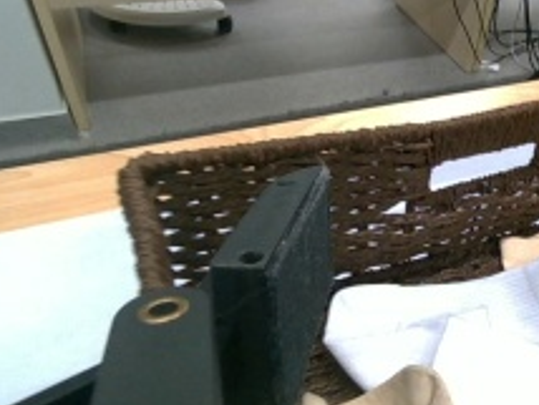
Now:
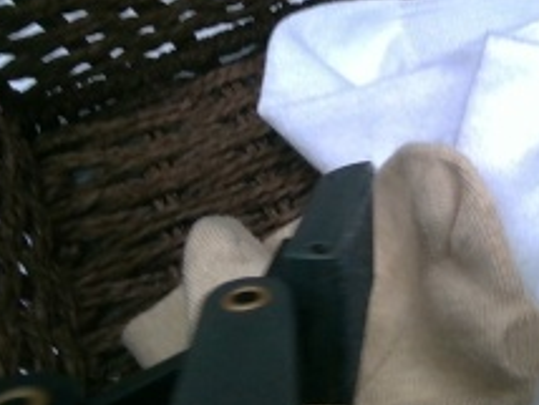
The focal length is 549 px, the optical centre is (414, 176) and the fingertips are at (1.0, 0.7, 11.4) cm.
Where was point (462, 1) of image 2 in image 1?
[433, 292]
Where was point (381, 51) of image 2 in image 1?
[389, 316]
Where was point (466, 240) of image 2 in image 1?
out of view
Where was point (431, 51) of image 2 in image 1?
[416, 318]
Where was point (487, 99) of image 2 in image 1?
[446, 348]
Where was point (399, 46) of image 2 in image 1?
[398, 314]
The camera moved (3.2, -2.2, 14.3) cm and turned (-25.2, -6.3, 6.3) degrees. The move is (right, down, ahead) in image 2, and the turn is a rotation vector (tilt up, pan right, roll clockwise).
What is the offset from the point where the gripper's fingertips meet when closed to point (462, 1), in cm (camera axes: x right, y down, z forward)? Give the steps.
Same point in image 1: (433, 292)
Lens distortion: small, but the parallax is too slight for a reliable depth
Depth by eye ≈ 17.9 cm
Right of the camera = (x − centre x) × depth / focal length = (462 − 414) × 17.9 / 549 = 1.6 cm
Down from the camera = (y − centre y) × depth / focal length = (1 − 176) × 17.9 / 549 = -5.7 cm
Offset = (right, down, depth) − fingertips = (1.6, -5.7, 17.9) − (1.0, 0.7, 11.4) = (0.6, -6.4, 6.5) cm
If I closed now, would that point be between the fingertips? no
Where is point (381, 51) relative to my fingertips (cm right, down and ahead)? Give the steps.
Same point in image 1: (389, 316)
Lens distortion: small
Corrected for the turn = (389, 316) rotated by (25.2, 6.3, -6.3) degrees = (452, 69)
Parallax in x = 452 − 381 = 71 px
Pixels from centre = 452 − 414 = 38 px
Depth = (focal length × move right − pixels from centre × move ahead) / parallax = (549 × 3.2 − 38 × 14.3) / 71 = (1756.8 − 543.4) / 71 = 1213.4 / 71 = 17.1 cm
Right of the camera = (x − centre x) × depth / focal length = (381 − 414) × 17.1 / 549 = -1.0 cm
Down from the camera = (y − centre y) × depth / focal length = (51 − 176) × 17.1 / 549 = -3.9 cm
Offset = (right, down, depth) − fingertips = (-1.0, -3.9, 17.1) − (1.0, 0.7, 11.4) = (-2.0, -4.6, 5.7) cm
If I closed now, would that point be between the fingertips? no
